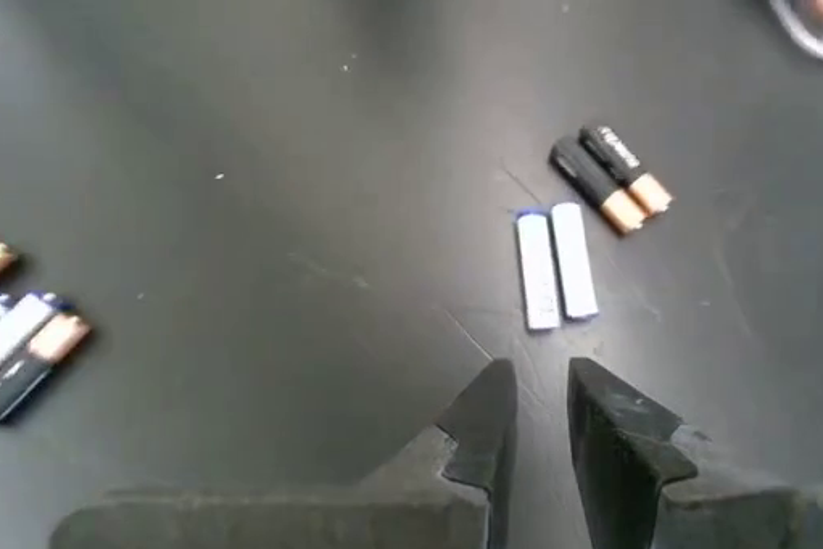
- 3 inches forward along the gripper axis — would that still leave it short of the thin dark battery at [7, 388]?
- No
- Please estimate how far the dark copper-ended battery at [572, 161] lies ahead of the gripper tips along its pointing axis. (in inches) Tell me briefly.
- Still 4.4 inches.
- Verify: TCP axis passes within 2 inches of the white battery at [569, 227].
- Yes
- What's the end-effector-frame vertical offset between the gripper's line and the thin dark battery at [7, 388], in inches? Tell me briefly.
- Should be 1.4 inches down.
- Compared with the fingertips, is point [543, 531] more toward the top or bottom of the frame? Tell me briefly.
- Point [543, 531] is nearer the bottom of the frame than the fingertips.
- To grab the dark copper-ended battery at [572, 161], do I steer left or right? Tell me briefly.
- I'd say right.
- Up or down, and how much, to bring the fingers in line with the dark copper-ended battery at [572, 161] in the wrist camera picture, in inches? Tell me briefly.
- Moving 1.3 inches up aligns it.
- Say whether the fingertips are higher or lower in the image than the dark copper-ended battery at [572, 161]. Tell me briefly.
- The fingertips are lower in the image.
